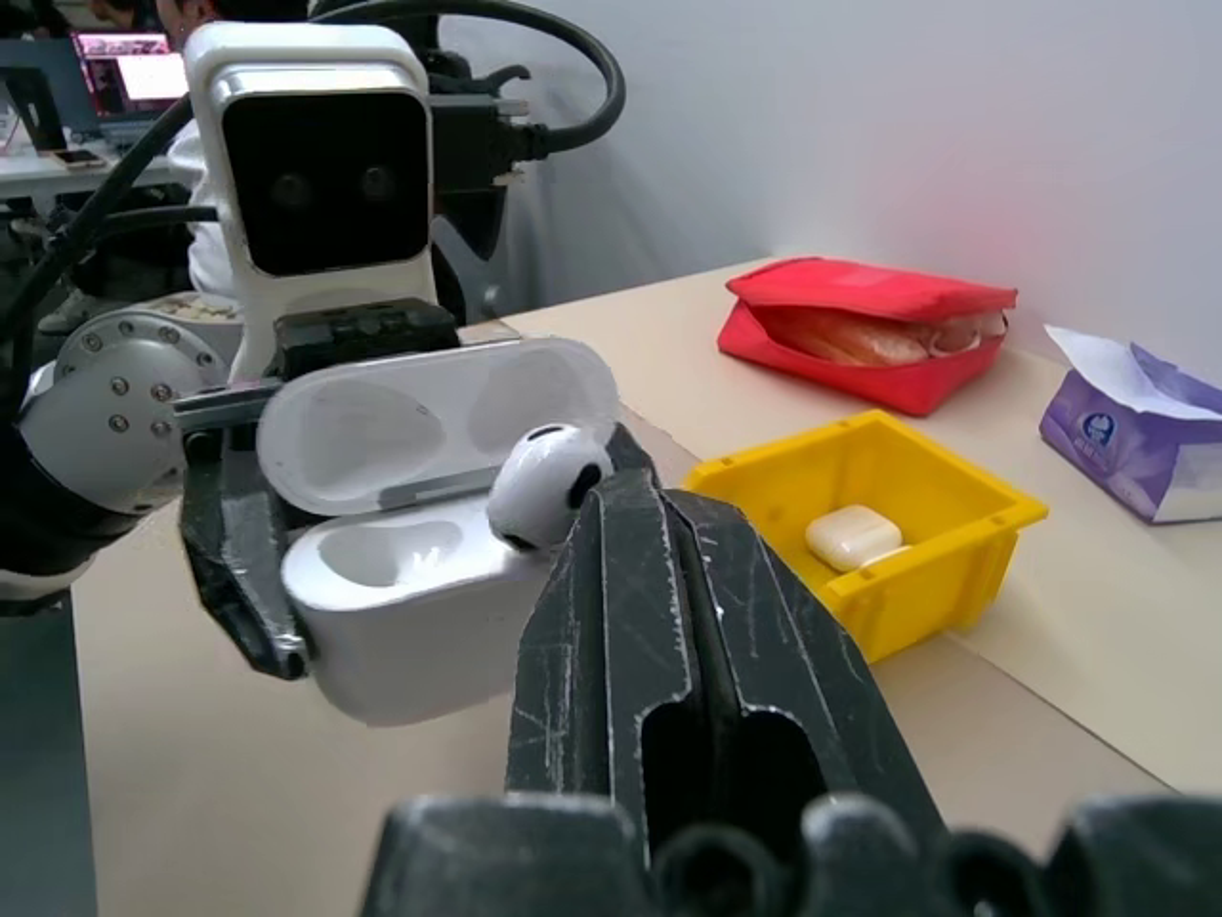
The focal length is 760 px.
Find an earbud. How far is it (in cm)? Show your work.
Position in the image: (558, 463)
Endpoints: (505, 540), (583, 431)
Size in the image = √((583 - 505)² + (540 - 431)²) = 134 px
Real size ≈ 1.9 cm
Distance = focal length · real size / size in the image = 760 · 1.9 / 134 = 10.8 cm
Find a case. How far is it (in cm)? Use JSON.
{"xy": [413, 600], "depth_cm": 10.4}
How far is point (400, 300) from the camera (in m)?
0.17
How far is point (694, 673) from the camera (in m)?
0.06
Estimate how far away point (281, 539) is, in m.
0.12
